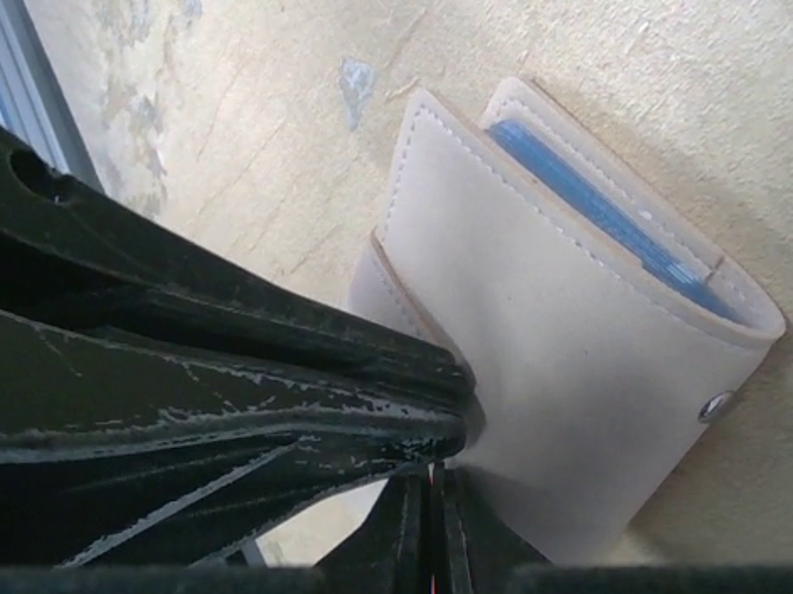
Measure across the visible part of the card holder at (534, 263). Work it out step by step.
True size ≈ 7.5 cm
Opposite edges: (392, 189), (684, 450)
Apparent size = √((684 − 392)² + (450 − 189)²) = 392 px
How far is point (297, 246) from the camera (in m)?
0.229
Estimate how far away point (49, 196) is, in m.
0.095
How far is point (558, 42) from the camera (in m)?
0.139
